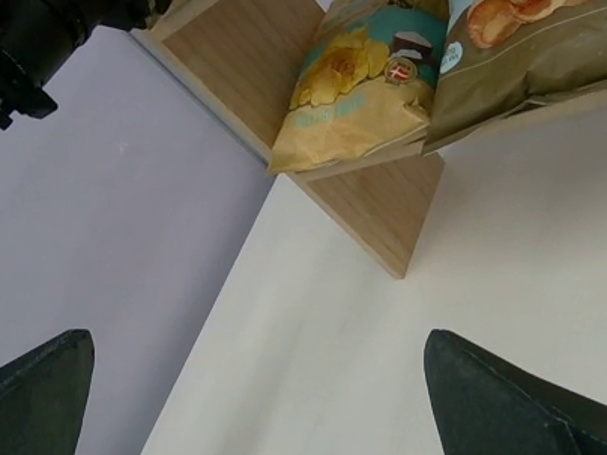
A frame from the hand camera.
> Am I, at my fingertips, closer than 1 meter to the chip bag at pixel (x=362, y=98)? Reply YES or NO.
YES
